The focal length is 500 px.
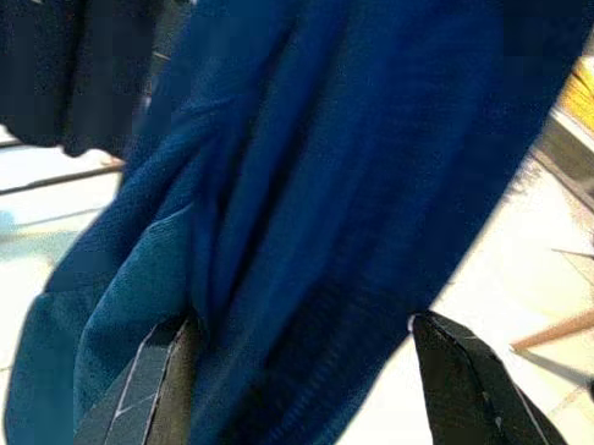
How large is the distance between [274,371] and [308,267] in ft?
0.086

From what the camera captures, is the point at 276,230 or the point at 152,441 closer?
the point at 152,441

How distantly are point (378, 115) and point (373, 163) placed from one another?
0.43 inches

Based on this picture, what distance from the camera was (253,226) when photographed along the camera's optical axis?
0.106 m

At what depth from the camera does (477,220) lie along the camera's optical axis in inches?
4.00

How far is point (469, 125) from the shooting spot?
0.313ft

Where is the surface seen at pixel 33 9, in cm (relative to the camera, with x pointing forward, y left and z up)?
(52.8, 28.7, 23.3)

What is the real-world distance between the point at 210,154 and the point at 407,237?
0.145 ft

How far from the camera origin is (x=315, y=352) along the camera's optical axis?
0.112 metres

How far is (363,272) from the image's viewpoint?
10.5 centimetres

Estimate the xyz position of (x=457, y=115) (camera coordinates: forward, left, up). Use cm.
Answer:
(9.4, -3.0, 2.0)

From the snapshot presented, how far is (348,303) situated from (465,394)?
0.028m

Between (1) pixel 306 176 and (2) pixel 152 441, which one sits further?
(1) pixel 306 176

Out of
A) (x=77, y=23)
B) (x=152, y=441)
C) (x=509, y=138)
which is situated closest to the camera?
(x=152, y=441)

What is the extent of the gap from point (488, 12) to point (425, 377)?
70 mm

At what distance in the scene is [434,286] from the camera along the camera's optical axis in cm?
10.5

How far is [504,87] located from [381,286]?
0.044 m

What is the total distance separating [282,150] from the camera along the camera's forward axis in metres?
0.102

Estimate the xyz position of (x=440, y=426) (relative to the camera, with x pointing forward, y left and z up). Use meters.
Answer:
(0.095, -0.027, -0.039)

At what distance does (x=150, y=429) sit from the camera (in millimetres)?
69

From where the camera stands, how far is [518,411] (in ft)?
0.254

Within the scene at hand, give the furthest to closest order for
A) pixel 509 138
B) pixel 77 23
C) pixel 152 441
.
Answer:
pixel 77 23 > pixel 509 138 > pixel 152 441

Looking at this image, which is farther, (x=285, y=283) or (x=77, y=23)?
(x=77, y=23)
